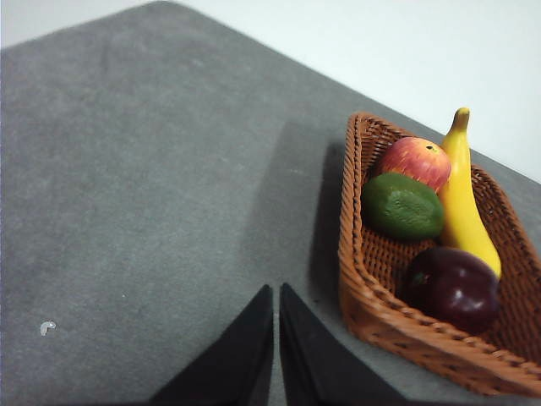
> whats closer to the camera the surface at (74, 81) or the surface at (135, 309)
The surface at (135, 309).
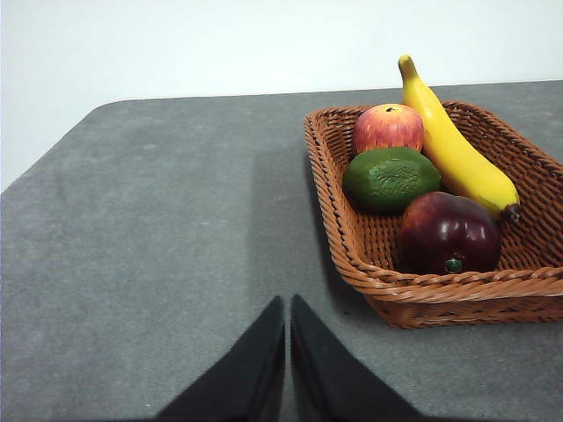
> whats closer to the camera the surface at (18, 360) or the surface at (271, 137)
The surface at (18, 360).
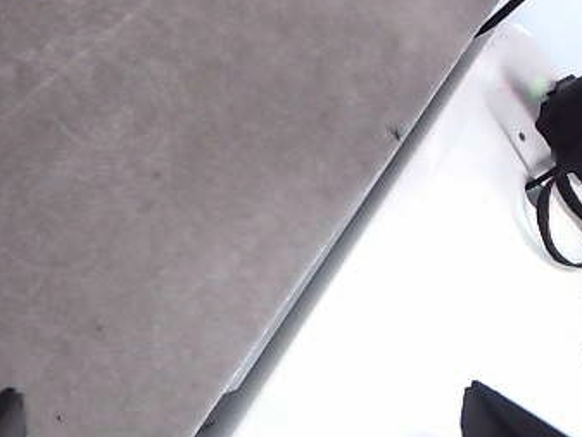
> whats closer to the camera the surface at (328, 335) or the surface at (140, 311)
The surface at (140, 311).
